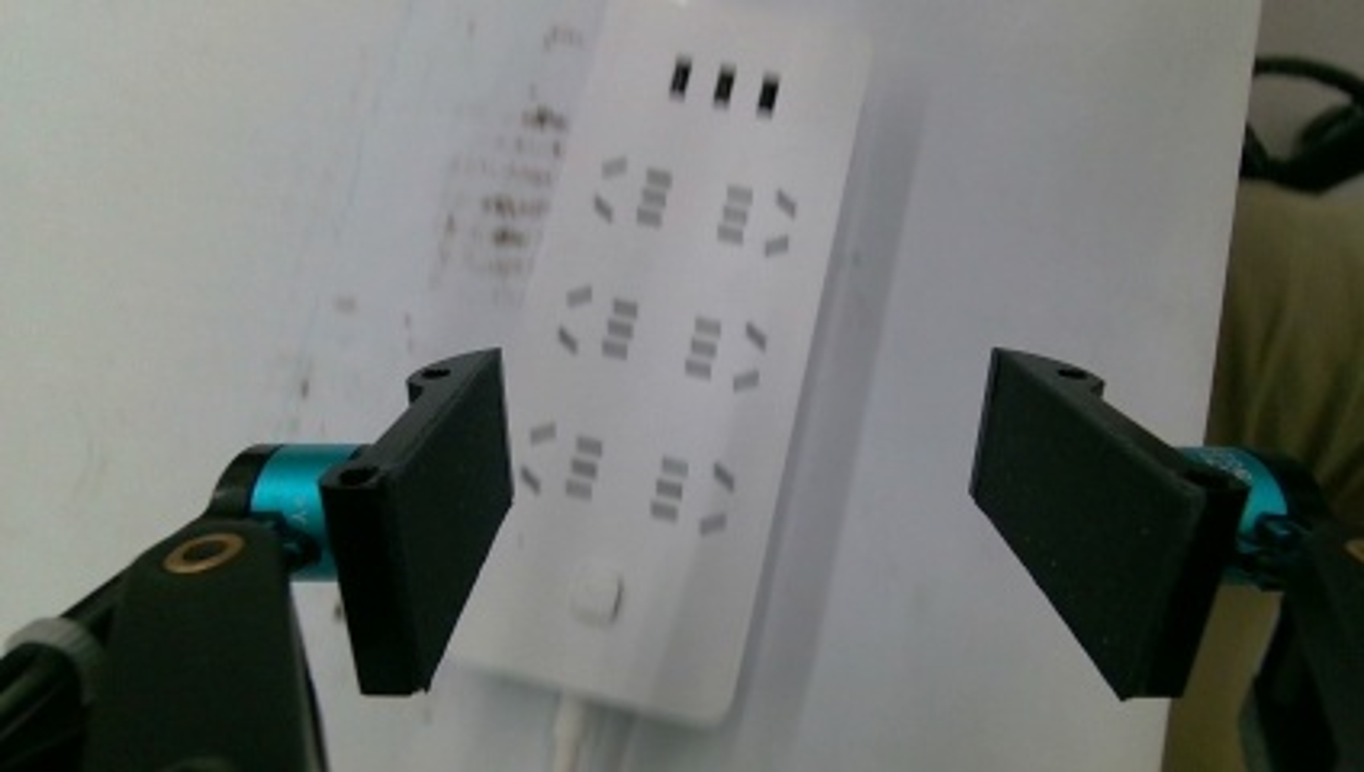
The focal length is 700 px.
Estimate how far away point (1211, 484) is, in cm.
7.1
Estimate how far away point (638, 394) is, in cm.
20.4
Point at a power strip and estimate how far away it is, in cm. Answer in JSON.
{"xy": [661, 352], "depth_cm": 20.6}
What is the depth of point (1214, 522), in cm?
7.0
